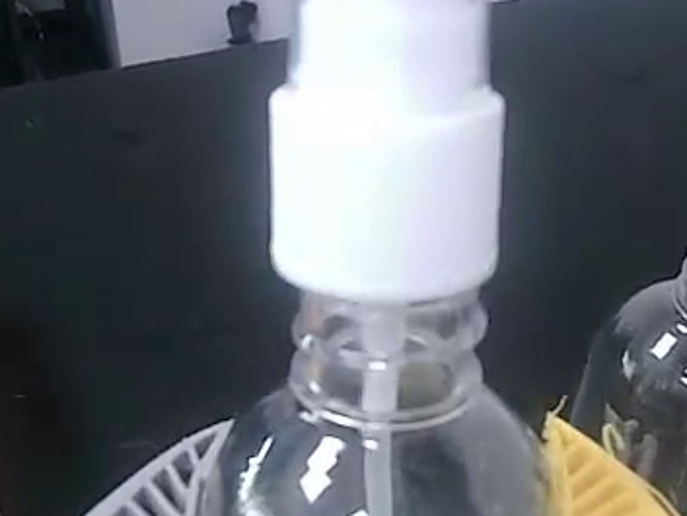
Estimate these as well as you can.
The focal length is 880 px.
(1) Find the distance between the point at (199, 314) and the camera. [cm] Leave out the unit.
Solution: 35.1
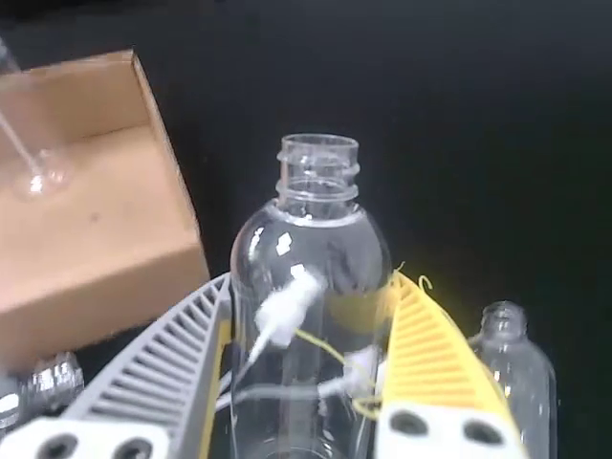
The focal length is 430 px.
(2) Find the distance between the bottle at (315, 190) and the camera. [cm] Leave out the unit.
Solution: 10.7
